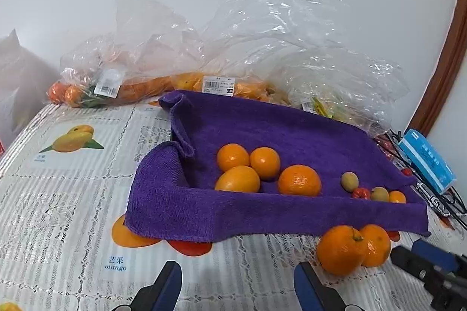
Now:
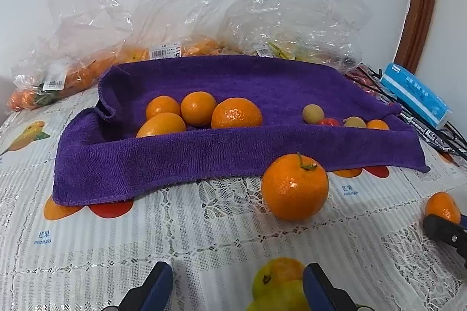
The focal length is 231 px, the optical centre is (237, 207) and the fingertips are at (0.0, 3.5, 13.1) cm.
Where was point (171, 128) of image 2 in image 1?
[252, 184]
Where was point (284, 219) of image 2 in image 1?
[330, 272]
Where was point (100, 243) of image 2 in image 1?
[185, 279]
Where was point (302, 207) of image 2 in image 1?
[348, 267]
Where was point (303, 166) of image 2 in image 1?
[354, 238]
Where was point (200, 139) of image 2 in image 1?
[281, 203]
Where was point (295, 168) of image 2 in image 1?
[348, 238]
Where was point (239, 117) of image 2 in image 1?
[306, 185]
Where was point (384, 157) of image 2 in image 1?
[399, 224]
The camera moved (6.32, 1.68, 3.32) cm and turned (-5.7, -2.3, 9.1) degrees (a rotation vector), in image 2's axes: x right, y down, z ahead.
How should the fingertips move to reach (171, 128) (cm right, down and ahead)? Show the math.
Match in image 1: (252, 184)
Lens distortion: small
Without the rotation = (252, 184) rotated by (5.7, 2.3, -9.1) degrees = (256, 158)
Shift in x = 256 − 171 = 85 px
Pixels from centre = 256 − 237 = 19 px
Depth = (focal length × move right − pixels from centre × move ahead) / shift = (231 × 6.32 − 19 × 3.32) / 85 = (1459.92 − 63.08) / 85 = 1396.84 / 85 = 16.4 cm
Right of the camera ≈ -5.1 cm
Down from the camera ≈ -6.1 cm
From the fingertips = (right, down, depth) − fingertips = (-5.1, -6.1, 16.4) − (0.0, 3.5, 13.1) = (-5.1, -9.6, 3.3) cm
Between the fingers? no
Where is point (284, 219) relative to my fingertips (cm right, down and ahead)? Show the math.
Match in image 1: (330, 272)
Lens distortion: too large to triangulate
Depth by eye ≈ 14.2 cm
Right of the camera = (x − centre x) × depth / focal length = (284 − 237) × 14.2 / 231 = 2.9 cm
Down from the camera = (y − centre y) × depth / focal length = (219 − 207) × 14.2 / 231 = 0.7 cm
From the fingertips = (right, down, depth) − fingertips = (2.9, 0.7, 14.2) − (0.0, 3.5, 13.1) = (2.9, -2.8, 1.1) cm
Between the fingers? no
